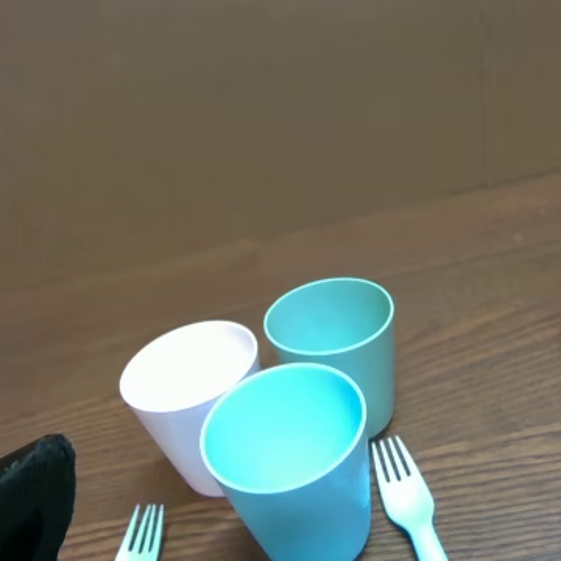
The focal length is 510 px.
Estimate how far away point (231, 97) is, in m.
0.533
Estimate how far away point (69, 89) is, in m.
0.513
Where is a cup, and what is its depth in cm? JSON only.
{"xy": [195, 360], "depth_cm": 30.3}
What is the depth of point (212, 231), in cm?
60.5
